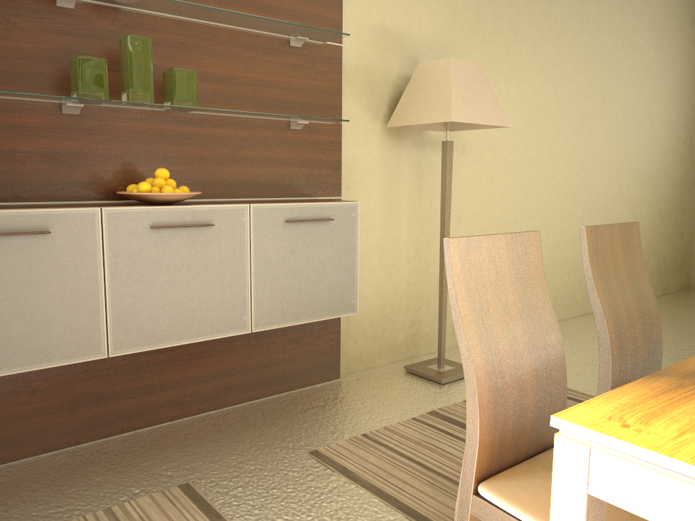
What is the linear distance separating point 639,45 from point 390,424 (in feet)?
14.0

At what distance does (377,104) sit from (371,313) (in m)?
1.22

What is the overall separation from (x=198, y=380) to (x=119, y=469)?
0.61m

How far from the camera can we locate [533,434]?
148cm

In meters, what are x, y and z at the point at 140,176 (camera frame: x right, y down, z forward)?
(-0.90, -0.36, 2.62)

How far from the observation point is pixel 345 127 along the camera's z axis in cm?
334

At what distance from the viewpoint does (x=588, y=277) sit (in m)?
1.73

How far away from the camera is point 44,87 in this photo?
235 cm

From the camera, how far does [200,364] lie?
290 cm

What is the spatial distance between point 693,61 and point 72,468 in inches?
250

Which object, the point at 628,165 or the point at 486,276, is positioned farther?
the point at 628,165

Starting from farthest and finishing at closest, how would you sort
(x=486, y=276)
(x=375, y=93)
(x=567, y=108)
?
(x=567, y=108) → (x=375, y=93) → (x=486, y=276)

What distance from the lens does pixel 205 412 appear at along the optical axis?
294 centimetres

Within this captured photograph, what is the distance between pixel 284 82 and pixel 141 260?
123 centimetres

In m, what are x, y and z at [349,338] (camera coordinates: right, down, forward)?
(0.01, 0.46, 3.53)

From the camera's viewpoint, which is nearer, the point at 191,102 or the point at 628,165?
the point at 191,102

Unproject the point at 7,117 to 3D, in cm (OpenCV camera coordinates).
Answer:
(-129, -54, 228)

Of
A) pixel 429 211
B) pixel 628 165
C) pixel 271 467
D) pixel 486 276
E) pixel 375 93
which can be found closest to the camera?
pixel 486 276

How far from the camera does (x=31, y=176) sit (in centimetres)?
235

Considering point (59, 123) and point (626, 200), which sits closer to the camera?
point (59, 123)

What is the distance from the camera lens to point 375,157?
3.50m

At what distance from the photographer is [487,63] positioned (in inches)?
158

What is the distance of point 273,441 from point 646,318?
5.24 ft
